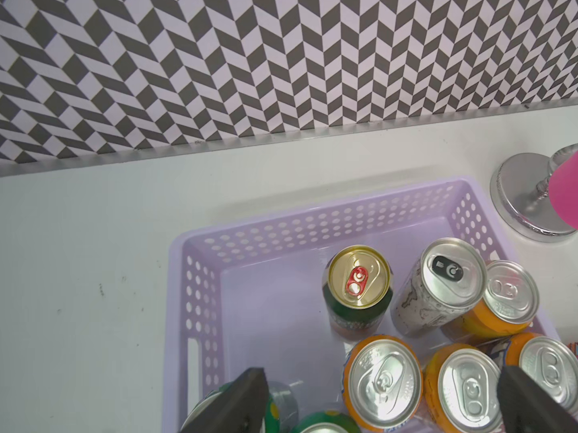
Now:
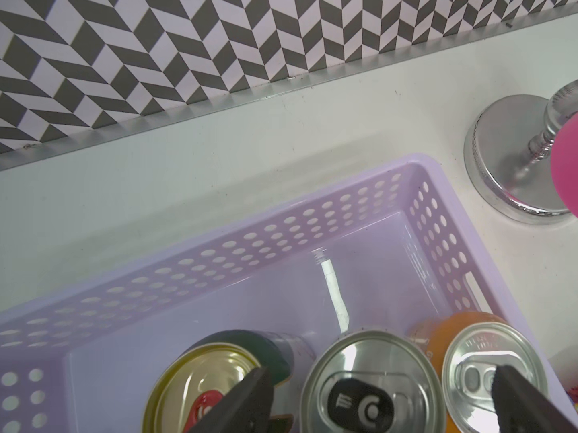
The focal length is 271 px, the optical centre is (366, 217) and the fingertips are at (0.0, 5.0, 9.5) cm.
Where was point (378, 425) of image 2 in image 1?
[455, 277]
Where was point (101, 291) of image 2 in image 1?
[262, 226]
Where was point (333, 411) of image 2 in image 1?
[434, 267]
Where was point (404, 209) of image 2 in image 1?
[446, 215]
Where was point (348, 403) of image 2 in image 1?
[442, 265]
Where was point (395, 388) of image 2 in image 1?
[464, 265]
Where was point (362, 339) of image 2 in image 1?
[446, 242]
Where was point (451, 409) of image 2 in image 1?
[486, 298]
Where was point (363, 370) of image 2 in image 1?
[448, 255]
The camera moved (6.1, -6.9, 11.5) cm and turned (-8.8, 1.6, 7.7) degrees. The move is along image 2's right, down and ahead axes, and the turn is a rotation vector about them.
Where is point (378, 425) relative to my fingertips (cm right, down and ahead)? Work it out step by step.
Match in image 1: (455, 277)
Lens distortion: small
Corrected for the turn = (455, 277) rotated by (8.8, -1.6, -7.7) degrees = (449, 223)
Shift in y = 223 - 425 = -202 px
Pixels from centre = 223 - 217 = 6 px
Depth = (focal length · move down - pixels from centre · move ahead) / shift = (271 · (-6.9) - 6 · 11.5) / (-202) = (-1869.9 - 69) / (-202) = -1938.9 / (-202) = 9.6 cm
Right of the camera ≈ 0.4 cm
Down from the camera ≈ 6.9 cm
Offset = (right, down, depth) - fingertips = (0.4, 6.9, 9.6) - (0.0, 5.0, 9.5) = (0.4, 1.9, 0.1) cm
If I closed now, would that point be between the fingertips? maybe
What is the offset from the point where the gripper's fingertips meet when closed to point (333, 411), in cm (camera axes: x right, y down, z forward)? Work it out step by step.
Match in image 1: (434, 267)
Lens distortion: small
Corrected for the turn = (434, 267) rotated by (8.8, -1.6, -7.7) degrees = (428, 216)
Shift in y = 216 - 411 = -195 px
Pixels from centre = 216 - 217 = -1 px
Depth = (focal length · move down - pixels from centre · move ahead) / shift = (271 · (-6.9) - (-1) · 11.5) / (-195) = (-1869.9 - (-11.5)) / (-195) = -1858.4 / (-195) = 9.5 cm
Right of the camera ≈ -1.2 cm
Down from the camera ≈ 6.4 cm
Offset = (right, down, depth) - fingertips = (-1.2, 6.4, 9.5) - (0.0, 5.0, 9.5) = (-1.2, 1.4, 0.0) cm
If I closed now, would that point be between the fingertips? maybe
